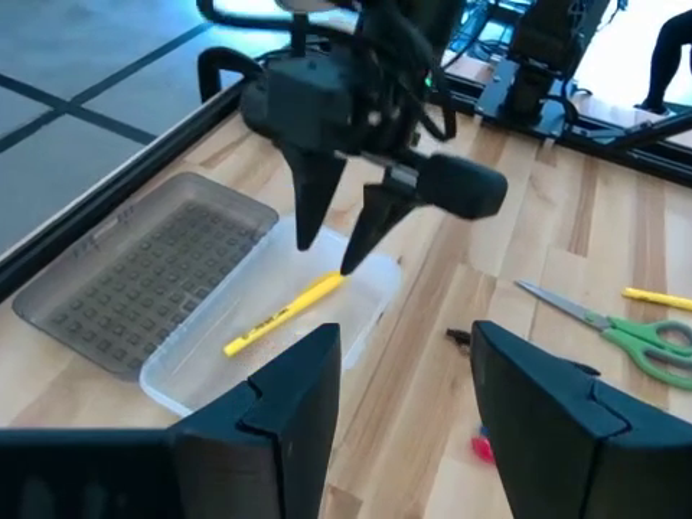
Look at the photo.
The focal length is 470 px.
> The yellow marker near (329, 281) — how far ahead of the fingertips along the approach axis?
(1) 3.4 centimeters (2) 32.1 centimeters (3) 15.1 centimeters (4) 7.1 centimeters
2
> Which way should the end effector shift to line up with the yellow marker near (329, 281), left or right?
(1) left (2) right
1
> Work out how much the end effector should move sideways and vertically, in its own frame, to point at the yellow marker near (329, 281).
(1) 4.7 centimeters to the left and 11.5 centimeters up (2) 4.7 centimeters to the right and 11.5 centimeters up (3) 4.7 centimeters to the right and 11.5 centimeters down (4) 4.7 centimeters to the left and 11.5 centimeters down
4
